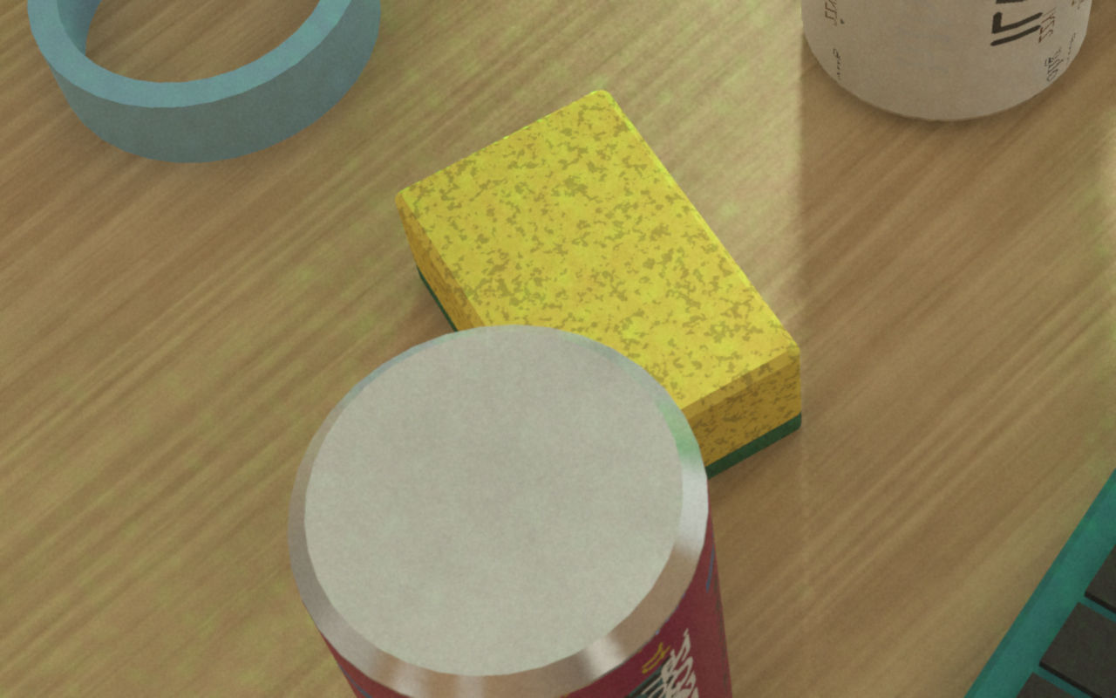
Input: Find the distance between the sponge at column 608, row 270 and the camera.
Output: about 451 millimeters
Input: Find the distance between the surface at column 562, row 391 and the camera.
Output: about 349 millimeters
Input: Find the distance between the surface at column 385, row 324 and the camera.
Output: about 492 millimeters
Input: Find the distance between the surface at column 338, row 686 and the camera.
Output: about 444 millimeters
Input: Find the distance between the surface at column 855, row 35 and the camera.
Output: about 485 millimeters
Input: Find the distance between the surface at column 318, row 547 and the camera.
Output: about 339 millimeters
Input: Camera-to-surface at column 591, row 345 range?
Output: about 355 millimeters
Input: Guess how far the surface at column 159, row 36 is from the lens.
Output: about 551 millimeters
